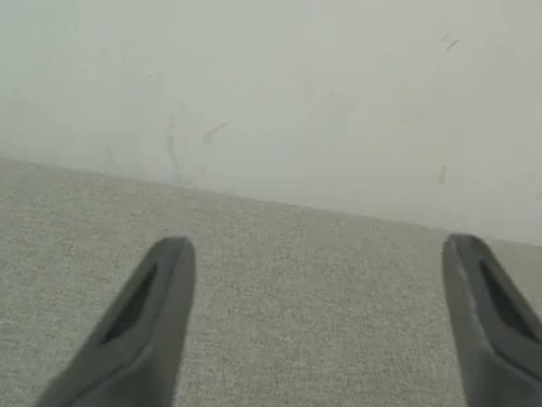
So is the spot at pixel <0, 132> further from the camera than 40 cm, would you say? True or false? True.
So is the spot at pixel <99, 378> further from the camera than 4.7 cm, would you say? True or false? True.
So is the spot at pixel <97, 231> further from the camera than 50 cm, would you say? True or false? False.
